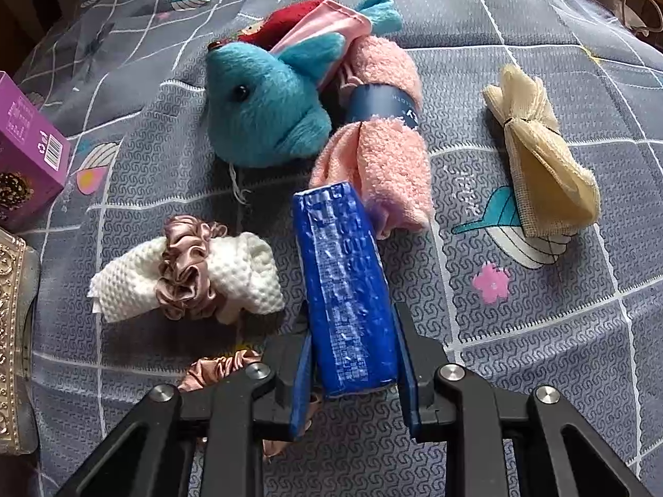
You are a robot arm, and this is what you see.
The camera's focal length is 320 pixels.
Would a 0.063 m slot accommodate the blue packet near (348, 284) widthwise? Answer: Yes.
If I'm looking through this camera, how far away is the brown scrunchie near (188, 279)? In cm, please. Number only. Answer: 12.4
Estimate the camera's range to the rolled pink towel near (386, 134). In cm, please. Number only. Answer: 14.6
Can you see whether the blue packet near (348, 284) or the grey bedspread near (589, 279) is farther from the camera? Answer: grey bedspread
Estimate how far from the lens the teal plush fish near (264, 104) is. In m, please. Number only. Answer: 0.141
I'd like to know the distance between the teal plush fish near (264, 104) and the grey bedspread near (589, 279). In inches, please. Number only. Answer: 7.7
